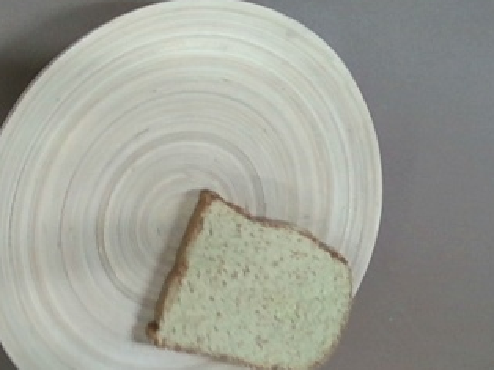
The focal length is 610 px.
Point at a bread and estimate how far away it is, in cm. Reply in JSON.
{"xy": [254, 296], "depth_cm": 45.6}
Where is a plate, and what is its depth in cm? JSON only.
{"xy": [184, 96], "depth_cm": 40.5}
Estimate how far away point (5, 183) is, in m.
0.362
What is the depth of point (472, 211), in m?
0.584
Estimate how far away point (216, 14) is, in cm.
37.6
